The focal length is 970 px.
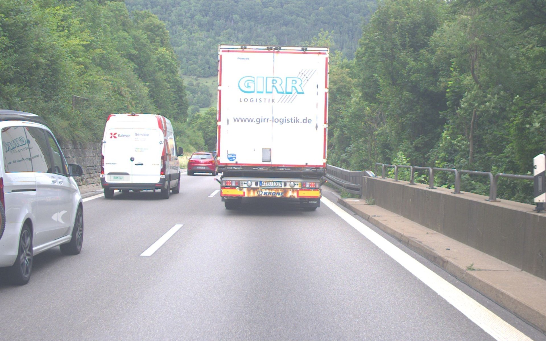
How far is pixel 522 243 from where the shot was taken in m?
11.7

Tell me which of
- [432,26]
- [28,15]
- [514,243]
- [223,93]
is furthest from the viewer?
[432,26]

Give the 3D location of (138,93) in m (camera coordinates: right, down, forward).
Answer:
(-7.09, -3.91, 52.24)

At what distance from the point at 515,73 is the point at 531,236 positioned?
2476cm

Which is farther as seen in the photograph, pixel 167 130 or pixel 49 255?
pixel 167 130

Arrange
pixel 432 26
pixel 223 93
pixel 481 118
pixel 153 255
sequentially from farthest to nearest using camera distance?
pixel 432 26 > pixel 481 118 > pixel 223 93 > pixel 153 255

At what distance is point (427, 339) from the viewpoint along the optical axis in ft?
26.3

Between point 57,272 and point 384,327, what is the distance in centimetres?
502

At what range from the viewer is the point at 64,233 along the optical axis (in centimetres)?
1247

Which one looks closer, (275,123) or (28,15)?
(275,123)

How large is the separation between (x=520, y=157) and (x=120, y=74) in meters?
23.3

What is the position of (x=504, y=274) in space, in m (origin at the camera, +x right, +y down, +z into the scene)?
(2.70, 1.24, 11.28)

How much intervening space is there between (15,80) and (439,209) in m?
14.6

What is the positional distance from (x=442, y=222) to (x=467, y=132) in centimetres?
2657

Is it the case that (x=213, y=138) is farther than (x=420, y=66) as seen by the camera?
No

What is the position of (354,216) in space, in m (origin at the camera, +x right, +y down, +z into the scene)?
(1.97, 1.16, 22.99)

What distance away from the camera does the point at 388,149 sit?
6164 cm

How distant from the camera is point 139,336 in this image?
26.0 ft

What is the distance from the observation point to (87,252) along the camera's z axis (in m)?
14.3

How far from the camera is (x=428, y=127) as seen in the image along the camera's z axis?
48697mm

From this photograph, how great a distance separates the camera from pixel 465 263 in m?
12.3

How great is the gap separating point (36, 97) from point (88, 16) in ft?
71.5

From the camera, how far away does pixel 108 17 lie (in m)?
53.1
